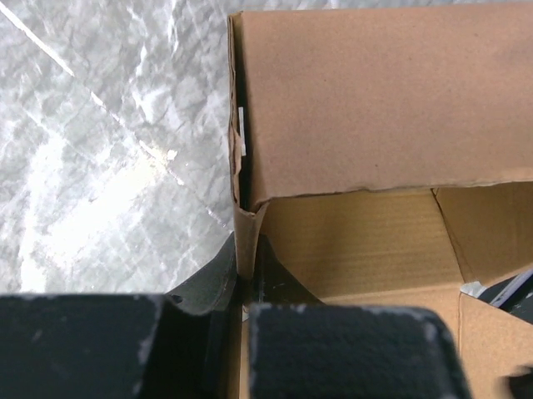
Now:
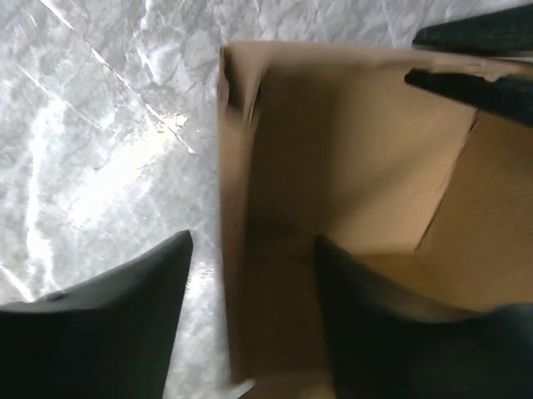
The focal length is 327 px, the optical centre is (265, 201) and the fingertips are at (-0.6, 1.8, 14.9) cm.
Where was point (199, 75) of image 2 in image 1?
[188, 114]
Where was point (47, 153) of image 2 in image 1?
[45, 186]
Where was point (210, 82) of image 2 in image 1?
[198, 121]
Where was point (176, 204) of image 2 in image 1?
[167, 232]
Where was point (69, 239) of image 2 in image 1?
[62, 268]
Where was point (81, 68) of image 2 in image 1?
[80, 110]
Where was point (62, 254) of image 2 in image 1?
[54, 283]
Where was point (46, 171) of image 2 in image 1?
[43, 204]
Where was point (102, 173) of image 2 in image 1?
[96, 204]
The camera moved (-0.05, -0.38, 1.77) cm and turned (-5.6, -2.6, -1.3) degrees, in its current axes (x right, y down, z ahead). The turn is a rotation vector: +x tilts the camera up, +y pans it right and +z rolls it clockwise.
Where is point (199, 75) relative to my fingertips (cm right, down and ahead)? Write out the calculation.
Same point in image 1: (188, 114)
Lens distortion: small
Corrected for the turn = (188, 114) rotated by (5.6, 2.6, 1.3) degrees = (204, 78)
Shift in x = 204 - 199 = 5 px, too small to triangulate
Depth ≈ 19.2 cm
Right of the camera = (x - centre x) · depth / focal length = (199 - 265) · 19.2 / 327 = -3.9 cm
Down from the camera = (y - centre y) · depth / focal length = (75 - 201) · 19.2 / 327 = -7.4 cm
From the fingertips = (right, down, depth) - fingertips = (-3.9, -7.4, 19.2) - (-0.6, 1.8, 14.9) = (-3.3, -9.2, 4.3) cm
Between the fingers? no
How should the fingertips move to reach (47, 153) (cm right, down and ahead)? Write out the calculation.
Same point in image 1: (45, 186)
Lens distortion: small
Corrected for the turn = (45, 186) rotated by (5.6, 2.6, 1.3) degrees = (65, 150)
Shift in x = 65 - 47 = 18 px
Pixels from centre = 65 - 265 = -200 px
Depth = (focal length · move right - pixels from centre · move ahead) / shift = (327 · (-0.05) - (-200) · 1.77) / 18 = (-16.35 - (-354)) / 18 = 337.65 / 18 = 18.8 cm
Right of the camera ≈ -12.7 cm
Down from the camera ≈ -2.8 cm
From the fingertips = (right, down, depth) - fingertips = (-12.7, -2.8, 18.8) - (-0.6, 1.8, 14.9) = (-12.1, -4.6, 3.9) cm
Between the fingers? no
